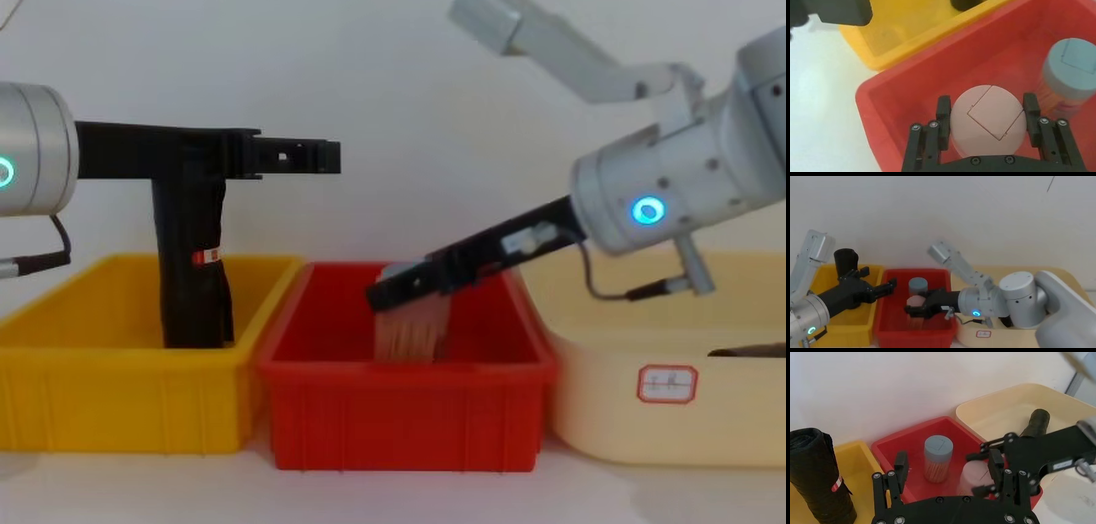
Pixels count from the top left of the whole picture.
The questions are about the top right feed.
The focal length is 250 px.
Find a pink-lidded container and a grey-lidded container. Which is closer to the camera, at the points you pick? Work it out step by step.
Pink-lidded container: pixel (987, 117), depth ≈ 16.9 cm
Grey-lidded container: pixel (1074, 67), depth ≈ 19.6 cm
Comparison: 16.9 < 19.6
Closer: pink-lidded container
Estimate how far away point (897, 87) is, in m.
0.220
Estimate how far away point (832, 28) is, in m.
0.314
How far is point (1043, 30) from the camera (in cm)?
31.2
